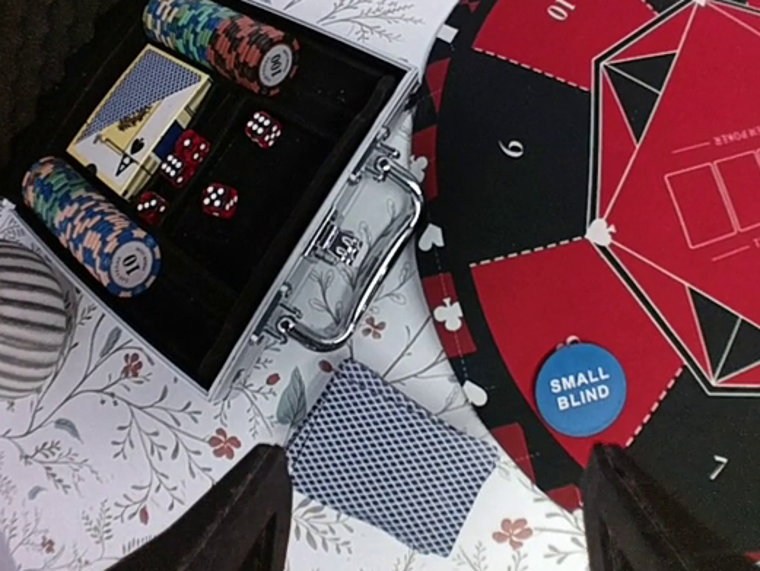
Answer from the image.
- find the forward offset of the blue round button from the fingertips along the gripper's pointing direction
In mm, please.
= 117
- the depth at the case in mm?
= 232
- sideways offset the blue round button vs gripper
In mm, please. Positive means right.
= +73
